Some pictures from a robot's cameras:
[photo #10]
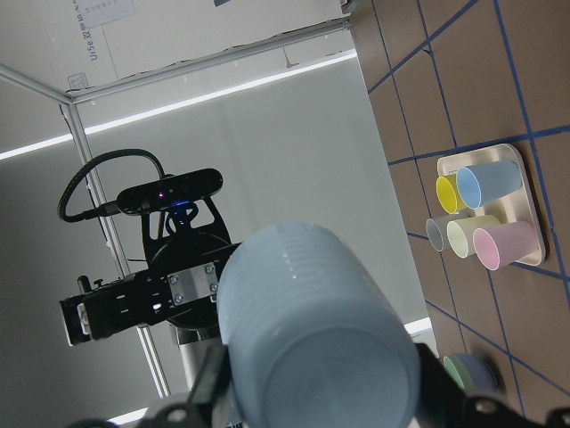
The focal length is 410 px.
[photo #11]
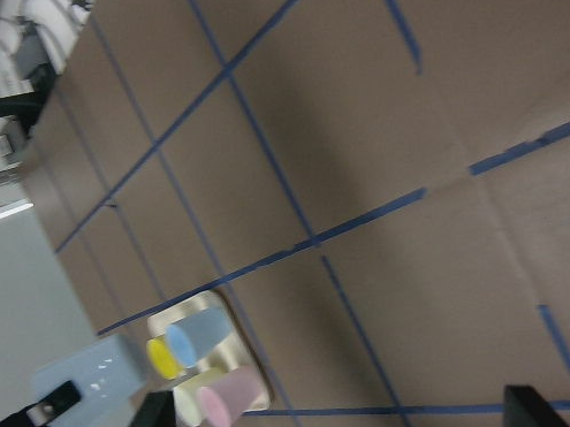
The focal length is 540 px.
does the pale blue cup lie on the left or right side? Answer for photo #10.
right
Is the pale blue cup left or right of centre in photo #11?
left
